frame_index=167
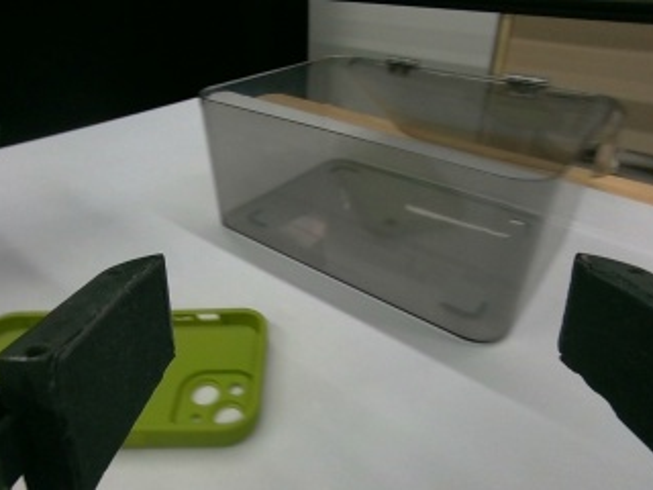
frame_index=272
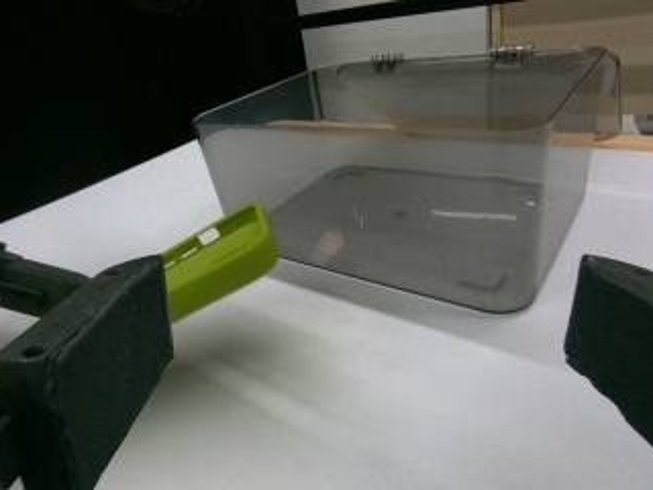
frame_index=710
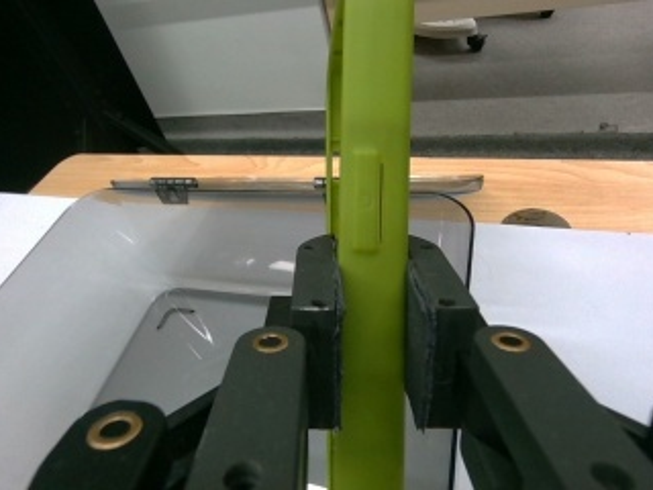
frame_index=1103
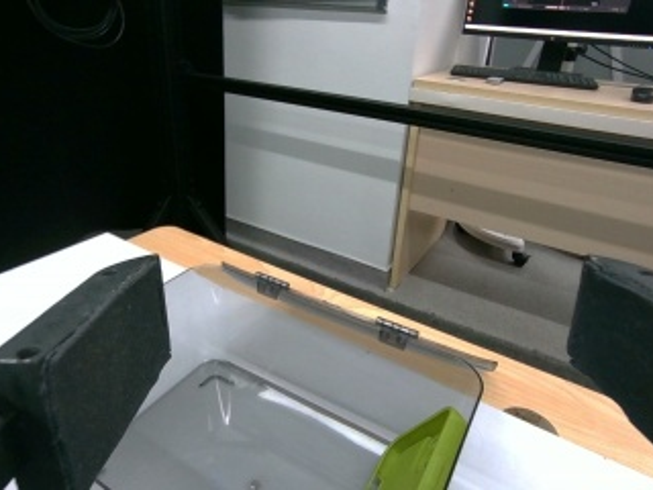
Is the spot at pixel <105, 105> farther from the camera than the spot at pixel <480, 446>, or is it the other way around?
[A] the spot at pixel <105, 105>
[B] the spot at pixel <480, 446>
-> A
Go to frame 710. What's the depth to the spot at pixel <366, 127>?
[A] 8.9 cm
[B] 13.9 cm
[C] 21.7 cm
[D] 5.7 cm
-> A
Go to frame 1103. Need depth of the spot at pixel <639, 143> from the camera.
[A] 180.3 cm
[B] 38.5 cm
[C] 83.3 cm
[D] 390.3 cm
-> C
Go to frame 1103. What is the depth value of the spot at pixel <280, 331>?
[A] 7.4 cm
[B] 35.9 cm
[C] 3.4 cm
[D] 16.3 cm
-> B
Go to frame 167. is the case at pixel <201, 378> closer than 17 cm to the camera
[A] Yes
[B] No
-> B
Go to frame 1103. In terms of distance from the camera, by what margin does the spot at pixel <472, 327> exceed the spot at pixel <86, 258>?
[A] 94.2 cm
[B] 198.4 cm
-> A
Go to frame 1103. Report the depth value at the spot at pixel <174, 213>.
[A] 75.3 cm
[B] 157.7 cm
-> B
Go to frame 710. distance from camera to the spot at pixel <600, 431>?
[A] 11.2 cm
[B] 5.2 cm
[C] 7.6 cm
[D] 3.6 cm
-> B
